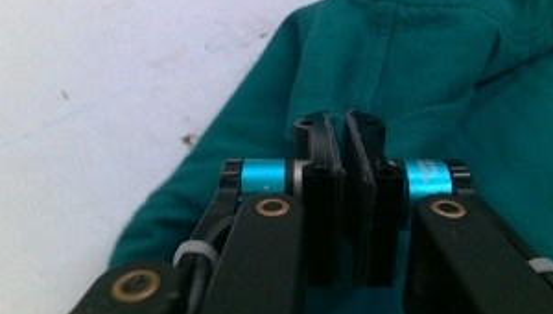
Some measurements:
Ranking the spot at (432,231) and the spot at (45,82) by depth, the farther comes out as the spot at (45,82).
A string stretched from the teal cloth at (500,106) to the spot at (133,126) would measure sixteen centimetres.
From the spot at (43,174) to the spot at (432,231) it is thirteen centimetres.
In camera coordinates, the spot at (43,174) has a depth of fifteen centimetres.
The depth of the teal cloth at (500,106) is eighteen centimetres.
